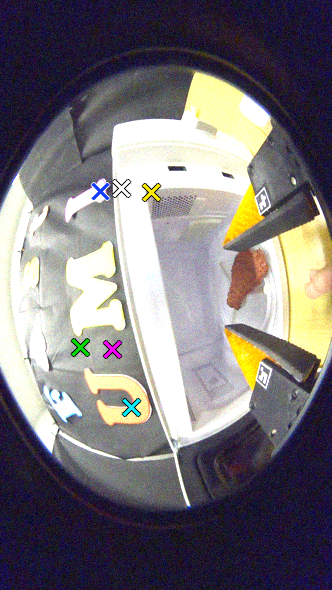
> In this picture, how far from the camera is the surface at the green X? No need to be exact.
465 mm.
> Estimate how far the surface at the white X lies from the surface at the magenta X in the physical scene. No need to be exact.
515 mm.
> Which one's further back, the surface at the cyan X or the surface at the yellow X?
The surface at the cyan X.
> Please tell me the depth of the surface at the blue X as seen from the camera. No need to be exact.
535 mm.
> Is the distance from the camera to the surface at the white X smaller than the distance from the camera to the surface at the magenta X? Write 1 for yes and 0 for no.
1
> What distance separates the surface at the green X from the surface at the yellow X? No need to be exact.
603 mm.
